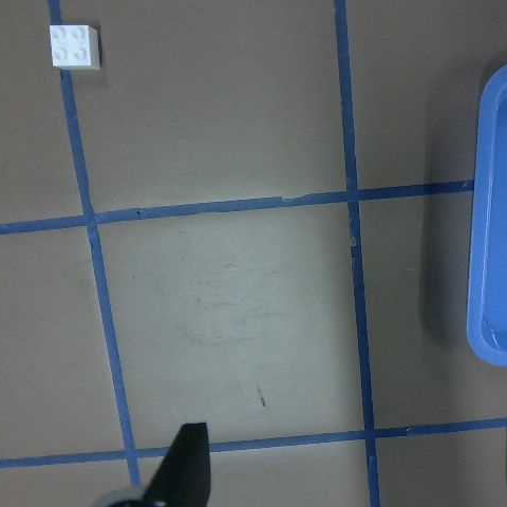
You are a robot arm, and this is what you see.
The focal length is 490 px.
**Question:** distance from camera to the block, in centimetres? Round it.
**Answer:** Approximately 40 cm.

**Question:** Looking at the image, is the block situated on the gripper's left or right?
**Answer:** Left.

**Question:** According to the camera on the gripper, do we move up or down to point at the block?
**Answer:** Up.

